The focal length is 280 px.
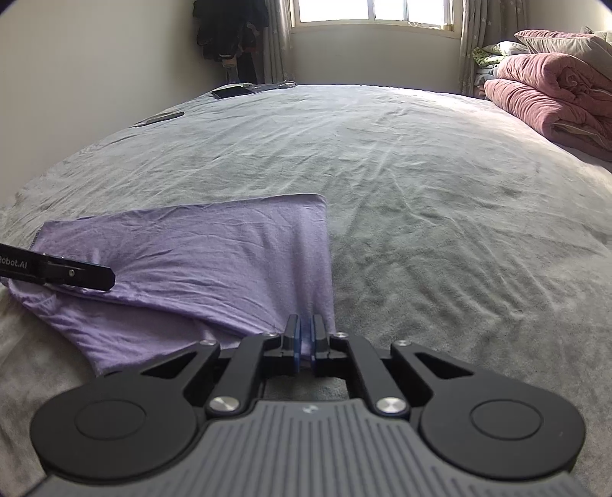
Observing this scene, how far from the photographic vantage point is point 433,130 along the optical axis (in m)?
0.511

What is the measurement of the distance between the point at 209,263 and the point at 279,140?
0.326 m

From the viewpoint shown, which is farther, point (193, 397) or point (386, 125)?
point (386, 125)

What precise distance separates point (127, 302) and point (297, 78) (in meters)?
2.558

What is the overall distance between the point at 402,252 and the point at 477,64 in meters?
2.246

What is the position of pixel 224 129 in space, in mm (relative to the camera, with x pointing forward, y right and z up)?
(571, -185, 277)

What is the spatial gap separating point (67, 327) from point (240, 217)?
0.182 meters

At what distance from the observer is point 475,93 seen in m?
1.563

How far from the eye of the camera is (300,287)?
0.185m

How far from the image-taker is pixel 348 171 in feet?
1.108

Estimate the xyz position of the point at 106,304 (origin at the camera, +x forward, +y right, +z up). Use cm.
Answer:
(18.0, -15.8, -3.9)

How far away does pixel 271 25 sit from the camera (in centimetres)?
181.1

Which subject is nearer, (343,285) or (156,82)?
(343,285)

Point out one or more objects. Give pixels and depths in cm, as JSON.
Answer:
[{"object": "shirt", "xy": [191, 260], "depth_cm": 21.1}]

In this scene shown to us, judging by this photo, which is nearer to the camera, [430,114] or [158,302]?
[158,302]

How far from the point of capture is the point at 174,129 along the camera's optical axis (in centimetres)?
68.8

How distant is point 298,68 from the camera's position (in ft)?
6.956

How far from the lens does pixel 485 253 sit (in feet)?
0.675
